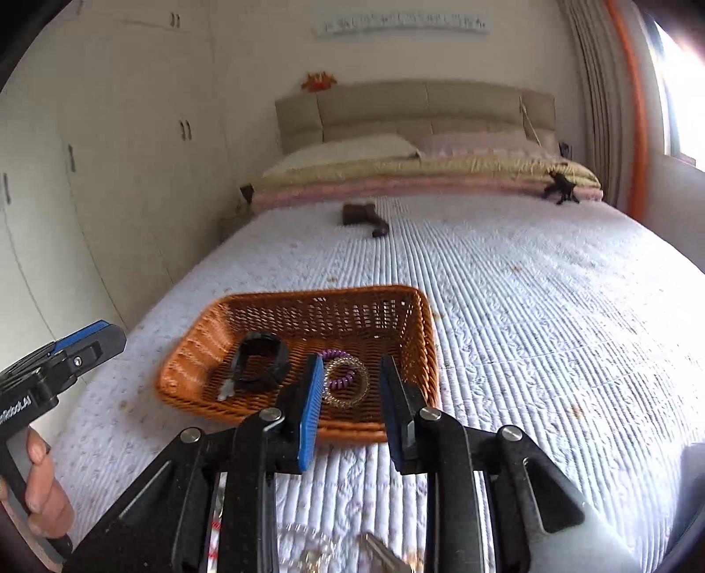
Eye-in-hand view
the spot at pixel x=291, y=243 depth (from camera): 69.6 cm.
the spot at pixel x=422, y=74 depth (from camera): 128.4 cm.
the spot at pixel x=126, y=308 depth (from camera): 94.8 cm.
